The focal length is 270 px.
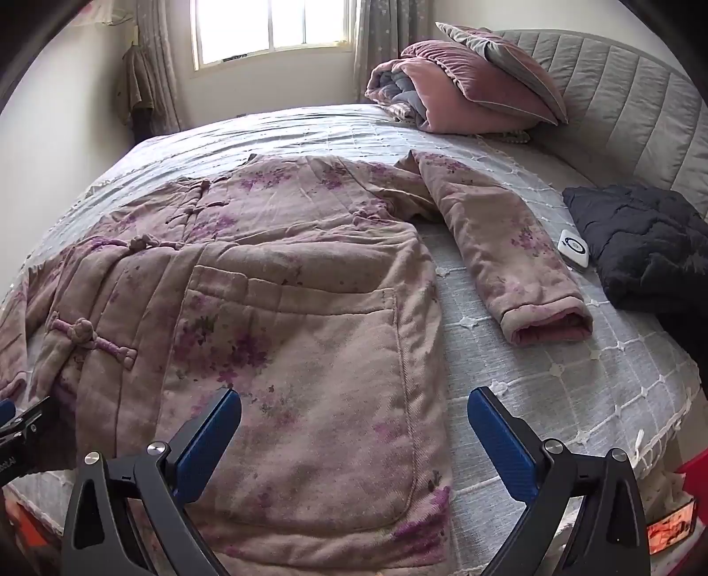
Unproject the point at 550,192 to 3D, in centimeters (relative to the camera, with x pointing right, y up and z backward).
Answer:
(44.4, 26.9, -46.3)

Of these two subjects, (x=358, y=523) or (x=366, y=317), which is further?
(x=366, y=317)

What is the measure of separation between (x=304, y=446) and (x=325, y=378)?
0.046 metres

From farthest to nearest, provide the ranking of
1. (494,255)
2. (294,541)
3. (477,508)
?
(494,255) > (477,508) > (294,541)

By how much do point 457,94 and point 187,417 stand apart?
989mm

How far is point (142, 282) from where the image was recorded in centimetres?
16.8

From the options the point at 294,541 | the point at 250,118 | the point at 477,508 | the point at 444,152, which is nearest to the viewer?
the point at 294,541

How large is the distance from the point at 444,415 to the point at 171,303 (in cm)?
20.5

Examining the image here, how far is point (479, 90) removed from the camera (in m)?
0.538

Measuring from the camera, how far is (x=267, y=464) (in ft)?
0.434

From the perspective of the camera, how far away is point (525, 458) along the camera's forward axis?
0.061 metres

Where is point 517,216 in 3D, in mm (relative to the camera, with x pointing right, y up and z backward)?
(200, 116, -279)

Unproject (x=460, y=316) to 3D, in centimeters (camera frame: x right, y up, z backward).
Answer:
(9.8, -0.5, -24.2)

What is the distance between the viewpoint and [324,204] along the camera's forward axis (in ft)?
1.081

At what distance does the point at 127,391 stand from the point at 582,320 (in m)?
0.409

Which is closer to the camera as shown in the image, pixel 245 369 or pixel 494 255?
pixel 245 369

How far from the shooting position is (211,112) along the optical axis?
168.8 centimetres

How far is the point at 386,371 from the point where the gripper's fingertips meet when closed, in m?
0.040

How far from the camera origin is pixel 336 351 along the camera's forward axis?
0.183 meters

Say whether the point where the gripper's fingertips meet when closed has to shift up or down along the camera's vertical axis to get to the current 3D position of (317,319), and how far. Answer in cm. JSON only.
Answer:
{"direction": "up", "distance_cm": 3.0}

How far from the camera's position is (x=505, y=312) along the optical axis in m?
0.203

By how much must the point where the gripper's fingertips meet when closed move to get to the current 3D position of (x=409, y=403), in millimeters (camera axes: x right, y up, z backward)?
(31, -17, -22)

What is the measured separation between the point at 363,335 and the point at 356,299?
37mm

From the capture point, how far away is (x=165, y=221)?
1.119 feet

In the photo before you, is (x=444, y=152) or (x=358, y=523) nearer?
(x=358, y=523)

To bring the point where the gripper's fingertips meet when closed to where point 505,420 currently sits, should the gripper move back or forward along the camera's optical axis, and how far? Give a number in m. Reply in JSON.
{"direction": "back", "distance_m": 0.049}

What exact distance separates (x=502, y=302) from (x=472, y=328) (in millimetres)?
38
